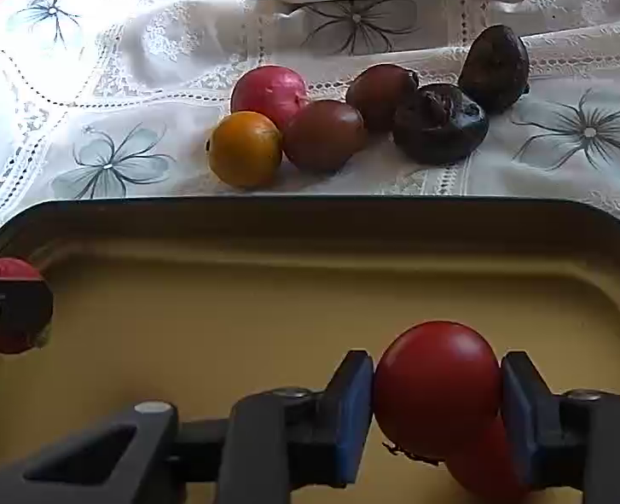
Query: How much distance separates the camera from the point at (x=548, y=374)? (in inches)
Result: The depth is 8.1 in.
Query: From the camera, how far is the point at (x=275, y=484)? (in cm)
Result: 7.2 cm from the camera.
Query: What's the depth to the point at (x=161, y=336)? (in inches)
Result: I'd say 10.8 in.
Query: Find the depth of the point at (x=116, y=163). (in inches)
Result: Looks like 14.2 in.
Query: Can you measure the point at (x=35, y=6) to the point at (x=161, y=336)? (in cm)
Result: My estimate is 31.6 cm.
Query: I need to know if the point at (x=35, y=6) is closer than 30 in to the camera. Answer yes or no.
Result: yes
